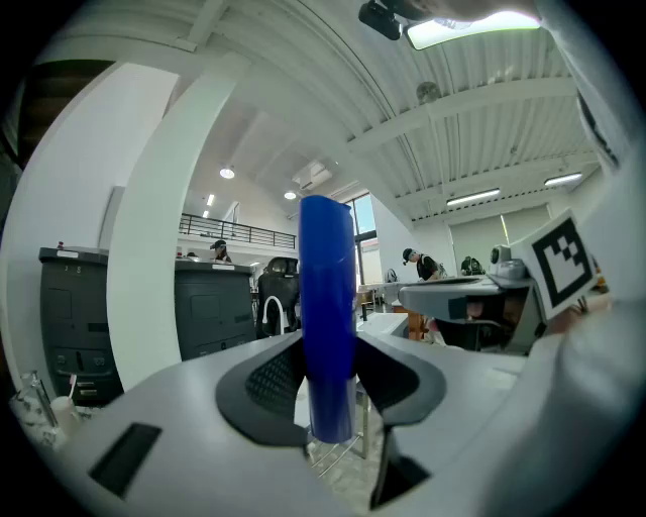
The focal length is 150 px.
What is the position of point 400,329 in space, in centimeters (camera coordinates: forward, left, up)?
(123.1, -68.0, -65.5)

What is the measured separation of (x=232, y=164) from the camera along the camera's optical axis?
15.188 feet

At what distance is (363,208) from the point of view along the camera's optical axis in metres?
6.036

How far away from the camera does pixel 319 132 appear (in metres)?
1.378

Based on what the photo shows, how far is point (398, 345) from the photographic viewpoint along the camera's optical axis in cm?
7.8

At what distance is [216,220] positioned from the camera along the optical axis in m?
5.267

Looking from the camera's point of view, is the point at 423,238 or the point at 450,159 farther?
the point at 423,238

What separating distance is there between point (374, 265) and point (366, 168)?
419.3 cm

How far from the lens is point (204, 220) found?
4959 mm

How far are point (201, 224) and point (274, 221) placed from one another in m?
3.240

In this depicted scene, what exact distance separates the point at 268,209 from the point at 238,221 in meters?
1.637

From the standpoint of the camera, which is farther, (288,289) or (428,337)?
(428,337)

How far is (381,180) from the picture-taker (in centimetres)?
243.0

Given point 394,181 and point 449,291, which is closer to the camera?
point 449,291

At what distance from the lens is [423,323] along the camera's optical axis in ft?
7.047

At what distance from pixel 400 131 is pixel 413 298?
2.033 meters

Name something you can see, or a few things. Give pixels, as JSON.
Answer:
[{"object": "bottle", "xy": [328, 313]}]

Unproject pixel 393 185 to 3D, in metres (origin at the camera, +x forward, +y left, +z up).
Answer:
(2.693, -1.332, 1.428)
